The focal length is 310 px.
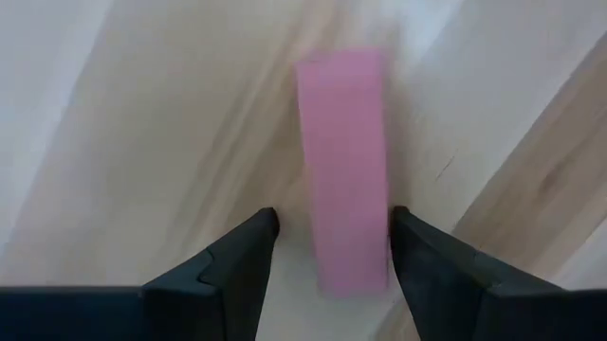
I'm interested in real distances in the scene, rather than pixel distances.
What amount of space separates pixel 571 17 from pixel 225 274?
106mm

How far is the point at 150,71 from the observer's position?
3.28 inches

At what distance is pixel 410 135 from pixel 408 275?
0.132ft

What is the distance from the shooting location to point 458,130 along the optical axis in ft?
0.288

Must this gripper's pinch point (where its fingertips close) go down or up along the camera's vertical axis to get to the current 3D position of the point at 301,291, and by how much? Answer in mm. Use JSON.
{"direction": "down", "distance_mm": 21}

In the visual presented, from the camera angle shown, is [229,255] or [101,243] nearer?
[229,255]

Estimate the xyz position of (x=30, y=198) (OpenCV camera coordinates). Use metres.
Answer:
(-0.085, 0.008, 0.094)

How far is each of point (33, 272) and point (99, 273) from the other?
0.071 ft

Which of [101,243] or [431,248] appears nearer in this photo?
[431,248]

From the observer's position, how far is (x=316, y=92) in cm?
8.1

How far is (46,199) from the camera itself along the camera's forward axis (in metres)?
0.094

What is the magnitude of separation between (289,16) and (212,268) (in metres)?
0.064

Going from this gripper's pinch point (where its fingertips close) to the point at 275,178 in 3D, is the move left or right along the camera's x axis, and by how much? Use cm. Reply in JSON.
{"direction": "left", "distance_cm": 1.9}

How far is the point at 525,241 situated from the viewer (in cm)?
9.8

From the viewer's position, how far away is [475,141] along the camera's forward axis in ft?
0.291

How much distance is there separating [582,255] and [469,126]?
6.1cm

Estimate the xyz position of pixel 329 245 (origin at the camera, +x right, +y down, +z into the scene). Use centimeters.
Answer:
(0.7, 2.2, 9.2)

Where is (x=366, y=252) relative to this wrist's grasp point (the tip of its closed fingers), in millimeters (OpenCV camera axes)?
(8, 4, -18)

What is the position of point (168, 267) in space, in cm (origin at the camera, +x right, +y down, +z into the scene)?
(-4.5, 3.1, 10.1)

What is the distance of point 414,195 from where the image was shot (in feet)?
0.306

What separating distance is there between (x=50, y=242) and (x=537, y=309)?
0.423 feet

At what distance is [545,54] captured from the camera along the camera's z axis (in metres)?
0.082

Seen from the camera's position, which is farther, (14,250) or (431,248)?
(14,250)

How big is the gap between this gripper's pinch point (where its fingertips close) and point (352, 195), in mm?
26

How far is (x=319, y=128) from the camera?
0.083 m
